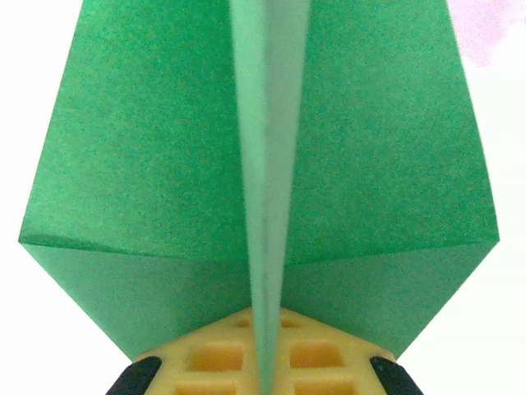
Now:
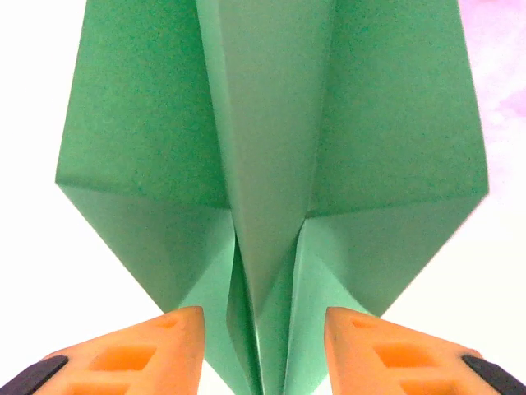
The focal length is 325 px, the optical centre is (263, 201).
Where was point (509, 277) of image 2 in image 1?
[507, 310]
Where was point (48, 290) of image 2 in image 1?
[74, 320]
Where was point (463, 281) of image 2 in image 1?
[465, 313]
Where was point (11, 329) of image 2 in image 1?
[37, 357]
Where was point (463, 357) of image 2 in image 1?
on the gripper
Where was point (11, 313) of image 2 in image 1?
[38, 342]
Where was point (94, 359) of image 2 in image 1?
on the gripper
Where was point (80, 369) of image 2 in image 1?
on the gripper
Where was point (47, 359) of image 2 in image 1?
on the gripper
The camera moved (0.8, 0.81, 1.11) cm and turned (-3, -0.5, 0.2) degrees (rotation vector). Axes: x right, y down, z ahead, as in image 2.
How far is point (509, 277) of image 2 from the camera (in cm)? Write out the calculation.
Same point in image 1: (507, 310)
Lens distortion: small
With the camera's turn undone = (507, 310) rotated by (3, 0.5, -0.2) degrees = (508, 291)
Shift in y = 291 - 277 = 14 px
Pixels from centre = 291 - 201 = 90 px
Depth = (focal length · move down - pixels from centre · move ahead) / shift = (325 · 0.81 - 90 · 1.11) / 14 = (263.25 - 99.9) / 14 = 163.35 / 14 = 11.7 cm
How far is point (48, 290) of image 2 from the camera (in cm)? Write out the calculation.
Same point in image 1: (74, 320)
Lens distortion: small
With the camera's turn undone = (74, 320) rotated by (3, 0.5, -0.2) degrees = (81, 301)
Shift in x = 81 - 48 = 33 px
Pixels from centre = 81 - 263 = -182 px
Depth = (focal length · move right - pixels from centre · move ahead) / shift = (325 · 0.8 - (-182) · 1.11) / 33 = (260 - (-202.02)) / 33 = 462.02 / 33 = 14.0 cm
